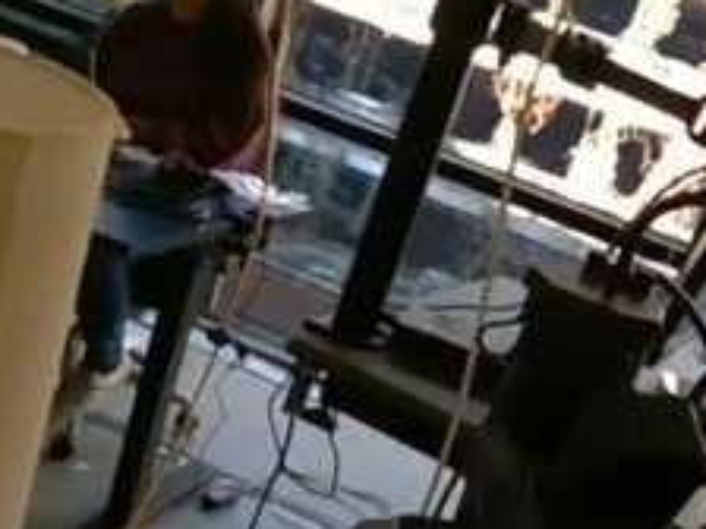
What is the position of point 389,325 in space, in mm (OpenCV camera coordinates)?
(41, 68, 1103)

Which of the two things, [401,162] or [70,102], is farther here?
[401,162]

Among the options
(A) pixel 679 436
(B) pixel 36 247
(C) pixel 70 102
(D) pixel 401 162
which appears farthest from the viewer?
(D) pixel 401 162

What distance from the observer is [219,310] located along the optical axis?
235.8 centimetres

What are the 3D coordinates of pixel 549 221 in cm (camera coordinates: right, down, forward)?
(63.8, -13.2, 327.7)

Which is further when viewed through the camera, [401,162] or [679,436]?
[401,162]

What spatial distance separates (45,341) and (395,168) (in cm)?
64.1

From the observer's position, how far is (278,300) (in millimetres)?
3356

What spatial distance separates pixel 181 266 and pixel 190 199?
0.138 meters

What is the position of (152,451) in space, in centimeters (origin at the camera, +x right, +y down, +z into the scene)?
(-45.3, 43.2, 235.0)

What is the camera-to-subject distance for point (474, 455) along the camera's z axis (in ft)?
1.577

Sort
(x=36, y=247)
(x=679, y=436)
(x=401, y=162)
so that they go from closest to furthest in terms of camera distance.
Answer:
(x=679, y=436)
(x=36, y=247)
(x=401, y=162)

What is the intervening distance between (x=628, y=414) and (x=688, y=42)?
301.4 cm

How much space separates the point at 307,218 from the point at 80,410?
1.080 m

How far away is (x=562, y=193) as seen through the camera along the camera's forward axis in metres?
3.253

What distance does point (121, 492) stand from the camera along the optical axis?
235.2cm

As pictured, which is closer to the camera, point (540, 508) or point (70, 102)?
point (540, 508)

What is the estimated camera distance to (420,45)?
3355 millimetres

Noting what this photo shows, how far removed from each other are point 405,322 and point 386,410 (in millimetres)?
125

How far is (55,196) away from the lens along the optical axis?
1.359 ft

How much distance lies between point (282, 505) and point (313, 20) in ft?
5.297

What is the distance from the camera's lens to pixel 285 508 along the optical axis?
2684 millimetres

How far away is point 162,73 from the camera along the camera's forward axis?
2.514 m
